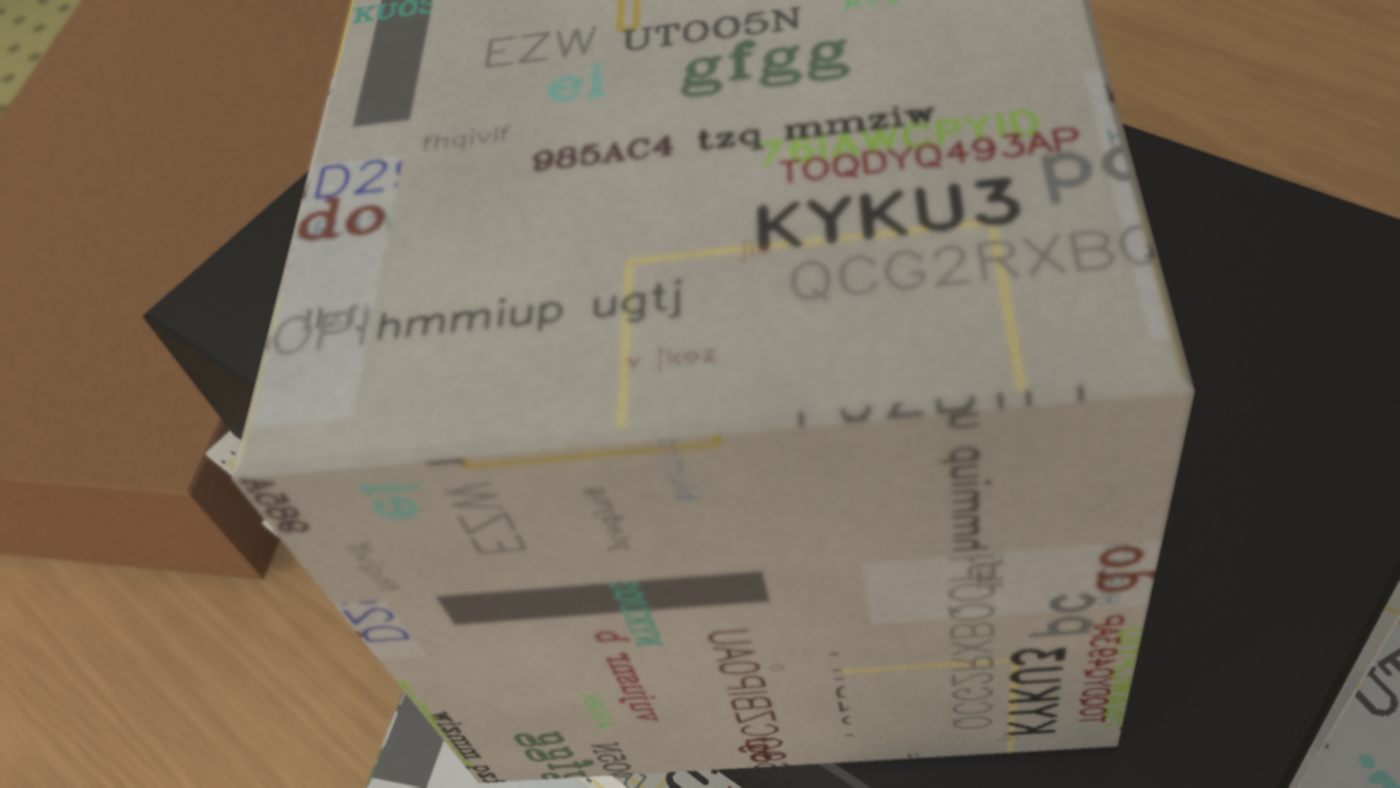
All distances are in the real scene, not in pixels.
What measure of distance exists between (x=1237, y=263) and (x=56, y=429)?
0.260 metres

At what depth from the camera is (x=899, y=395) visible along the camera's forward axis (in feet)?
0.326

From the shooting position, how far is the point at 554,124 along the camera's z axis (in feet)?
0.406

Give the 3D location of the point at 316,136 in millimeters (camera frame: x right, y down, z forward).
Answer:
(-103, -69, 362)

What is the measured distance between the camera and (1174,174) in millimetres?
198

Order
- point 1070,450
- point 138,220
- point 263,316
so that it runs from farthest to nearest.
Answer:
1. point 138,220
2. point 263,316
3. point 1070,450

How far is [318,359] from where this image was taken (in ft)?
0.365

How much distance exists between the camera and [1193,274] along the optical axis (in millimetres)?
187

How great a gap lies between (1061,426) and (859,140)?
0.032 metres

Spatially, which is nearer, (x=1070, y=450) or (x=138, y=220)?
(x=1070, y=450)

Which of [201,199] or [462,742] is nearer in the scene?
[462,742]

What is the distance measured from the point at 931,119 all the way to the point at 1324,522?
3.21 inches

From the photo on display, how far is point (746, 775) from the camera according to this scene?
183 mm

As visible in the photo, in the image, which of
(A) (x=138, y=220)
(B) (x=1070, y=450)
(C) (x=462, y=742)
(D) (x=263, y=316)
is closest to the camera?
(B) (x=1070, y=450)

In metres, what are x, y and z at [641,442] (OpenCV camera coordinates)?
(-0.004, 0.004, 0.102)

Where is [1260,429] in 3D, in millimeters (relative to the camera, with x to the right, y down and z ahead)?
(71, 4, 171)

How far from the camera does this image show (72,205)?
0.362 metres

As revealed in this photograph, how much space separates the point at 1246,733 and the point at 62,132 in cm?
35.4

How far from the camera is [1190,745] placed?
0.488ft

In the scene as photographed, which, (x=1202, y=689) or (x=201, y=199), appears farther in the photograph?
(x=201, y=199)

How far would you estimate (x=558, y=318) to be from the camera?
109 mm

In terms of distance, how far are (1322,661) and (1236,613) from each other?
10mm
